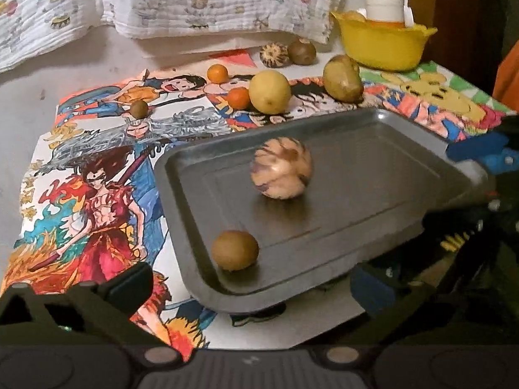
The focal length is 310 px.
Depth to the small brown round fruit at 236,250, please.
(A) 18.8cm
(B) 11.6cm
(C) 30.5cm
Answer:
A
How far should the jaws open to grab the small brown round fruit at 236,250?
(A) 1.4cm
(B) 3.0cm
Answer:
B
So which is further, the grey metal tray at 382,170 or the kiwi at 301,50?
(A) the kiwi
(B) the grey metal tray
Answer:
A
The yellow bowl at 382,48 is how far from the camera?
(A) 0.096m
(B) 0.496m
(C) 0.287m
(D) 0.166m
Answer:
B
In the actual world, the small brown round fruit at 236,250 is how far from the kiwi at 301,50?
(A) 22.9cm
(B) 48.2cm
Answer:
B
